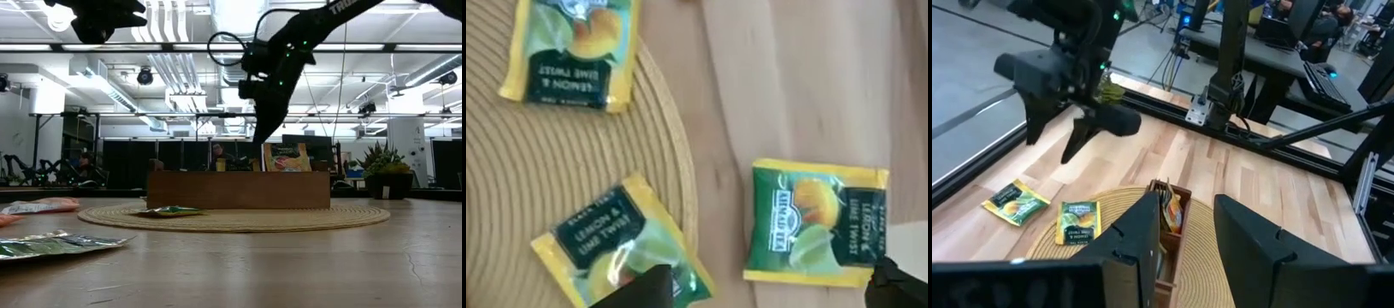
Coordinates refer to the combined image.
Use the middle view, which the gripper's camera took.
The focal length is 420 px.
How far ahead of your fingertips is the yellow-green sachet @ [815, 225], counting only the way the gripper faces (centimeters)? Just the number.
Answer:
11.2
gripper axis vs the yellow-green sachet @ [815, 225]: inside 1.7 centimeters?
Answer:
no
